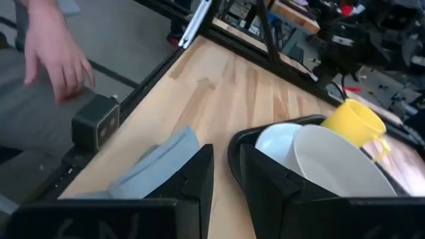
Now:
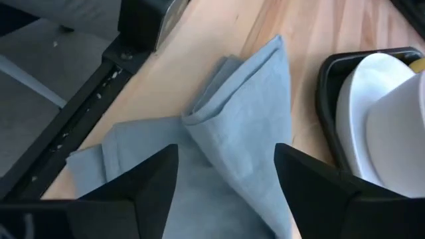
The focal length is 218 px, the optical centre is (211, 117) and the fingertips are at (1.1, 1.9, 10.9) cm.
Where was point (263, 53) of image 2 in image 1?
[173, 139]
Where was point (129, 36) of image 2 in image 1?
[79, 144]
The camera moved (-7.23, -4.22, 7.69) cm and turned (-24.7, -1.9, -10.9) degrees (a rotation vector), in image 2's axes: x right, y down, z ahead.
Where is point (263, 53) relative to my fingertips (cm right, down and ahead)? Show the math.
Same point in image 1: (173, 139)
Lens distortion: small
Corrected for the turn = (173, 139) rotated by (24.7, 1.9, 10.9) degrees = (184, 35)
Shift in x = 184 - 263 = -79 px
Pixels from centre = 184 - 211 = -27 px
Depth = (focal length * move right - pixels from centre * move ahead) / shift = (218 * (-7.23) - (-27) * 7.69) / (-79) = (-1576.14 - (-207.63)) / (-79) = -1368.51 / (-79) = 17.3 cm
Right of the camera = (x - centre x) * depth / focal length = (263 - 211) * 17.3 / 218 = 4.1 cm
Down from the camera = (y - centre y) * depth / focal length = (53 - 117) * 17.3 / 218 = -5.1 cm
Offset = (right, down, depth) - fingertips = (4.1, -5.1, 17.3) - (1.1, 1.9, 10.9) = (3.0, -7.0, 6.4) cm
Between the fingers? no
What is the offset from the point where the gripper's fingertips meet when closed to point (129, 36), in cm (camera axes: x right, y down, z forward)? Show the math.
Same point in image 1: (79, 144)
Lens distortion: small
Corrected for the turn = (79, 144) rotated by (24.7, 1.9, 10.9) degrees = (87, 22)
Shift in x = 87 - 129 = -42 px
Pixels from centre = 87 - 211 = -124 px
Depth = (focal length * move right - pixels from centre * move ahead) / shift = (218 * (-7.23) - (-124) * 7.69) / (-42) = (-1576.14 - (-953.56)) / (-42) = -622.58 / (-42) = 14.8 cm
Right of the camera = (x - centre x) * depth / focal length = (129 - 211) * 14.8 / 218 = -5.6 cm
Down from the camera = (y - centre y) * depth / focal length = (36 - 117) * 14.8 / 218 = -5.5 cm
Offset = (right, down, depth) - fingertips = (-5.6, -5.5, 14.8) - (1.1, 1.9, 10.9) = (-6.7, -7.4, 3.9) cm
Between the fingers? no
